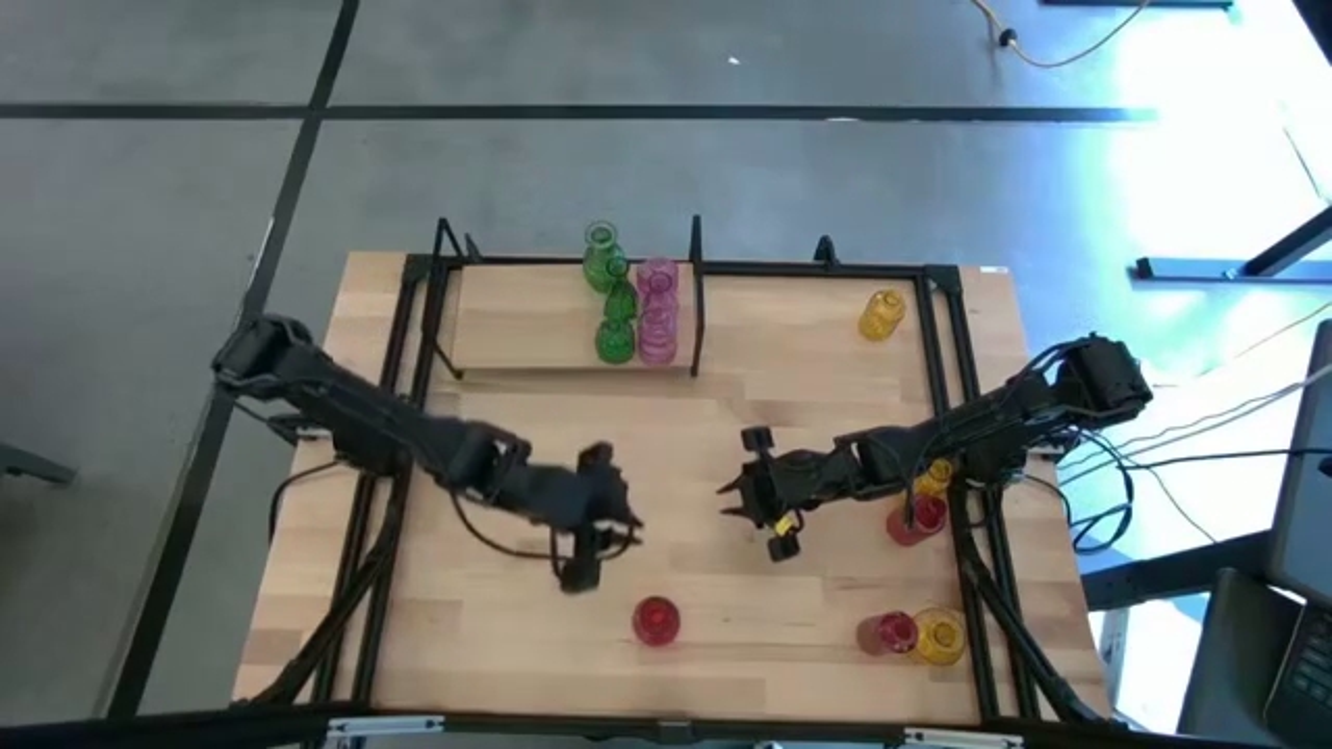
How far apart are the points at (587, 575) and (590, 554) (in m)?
0.02
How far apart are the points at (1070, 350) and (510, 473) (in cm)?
60.6
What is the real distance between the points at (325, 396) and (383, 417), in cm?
5.8
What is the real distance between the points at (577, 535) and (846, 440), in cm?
34.6
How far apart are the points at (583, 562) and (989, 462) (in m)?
0.56
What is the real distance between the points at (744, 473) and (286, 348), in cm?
57.4
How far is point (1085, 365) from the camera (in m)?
0.69
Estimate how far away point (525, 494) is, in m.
0.66
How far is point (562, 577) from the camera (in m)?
0.75
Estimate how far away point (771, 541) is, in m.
0.88
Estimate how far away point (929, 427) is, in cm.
76.1
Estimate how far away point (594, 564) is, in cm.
74.2
